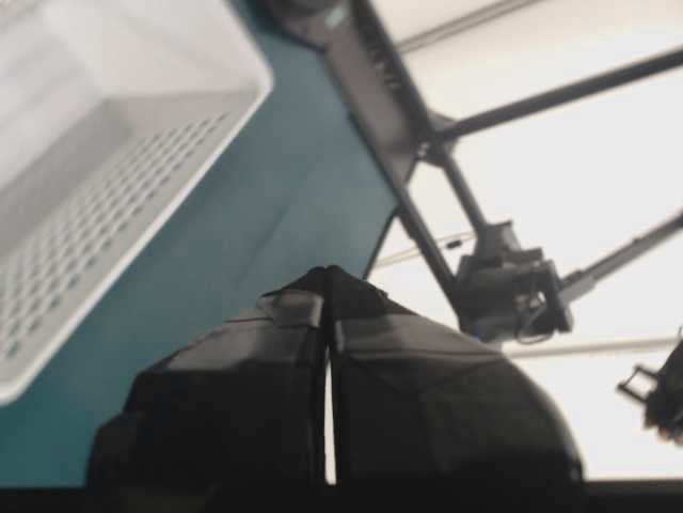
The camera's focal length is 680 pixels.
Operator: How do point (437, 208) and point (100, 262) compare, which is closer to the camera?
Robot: point (100, 262)
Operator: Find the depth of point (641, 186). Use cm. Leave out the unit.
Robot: 121.0
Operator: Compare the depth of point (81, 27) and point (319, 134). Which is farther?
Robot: point (319, 134)
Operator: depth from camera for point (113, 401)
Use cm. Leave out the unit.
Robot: 46.9
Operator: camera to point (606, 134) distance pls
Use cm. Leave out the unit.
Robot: 121.7
